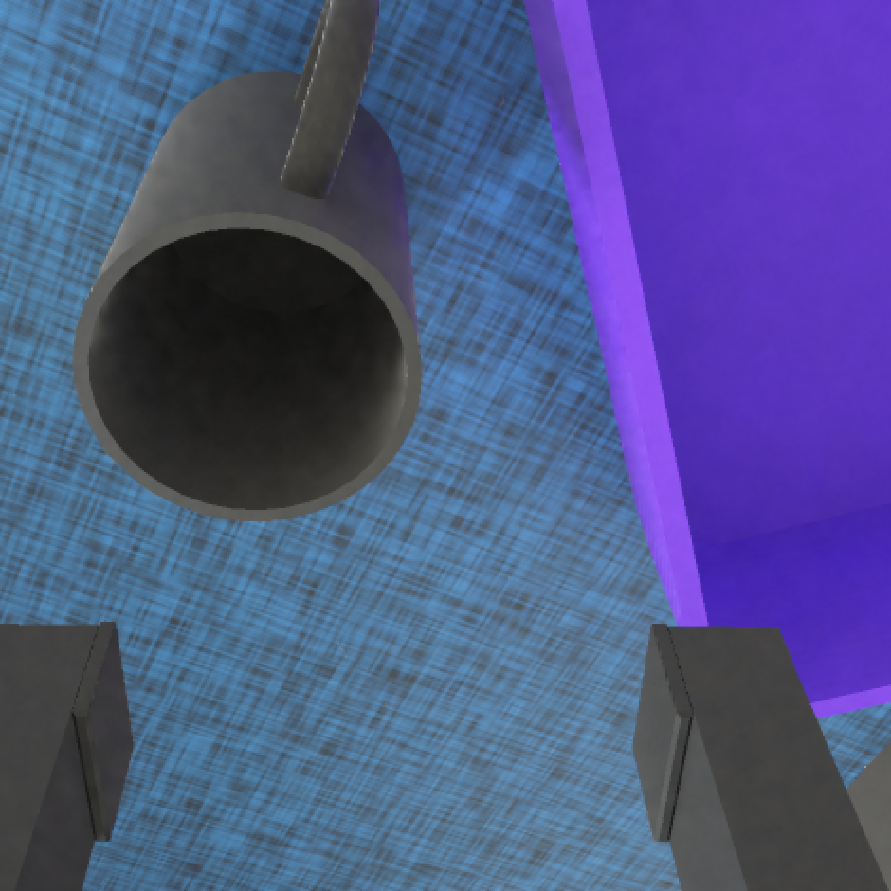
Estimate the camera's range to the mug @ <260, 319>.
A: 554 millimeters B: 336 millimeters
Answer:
B
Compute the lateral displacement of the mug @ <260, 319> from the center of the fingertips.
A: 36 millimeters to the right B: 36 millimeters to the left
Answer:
B
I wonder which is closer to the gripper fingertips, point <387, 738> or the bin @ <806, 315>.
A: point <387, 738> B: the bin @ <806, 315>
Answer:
B
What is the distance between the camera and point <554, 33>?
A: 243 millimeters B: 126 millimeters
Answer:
A
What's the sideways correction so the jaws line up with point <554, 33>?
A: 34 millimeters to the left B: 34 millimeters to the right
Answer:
B
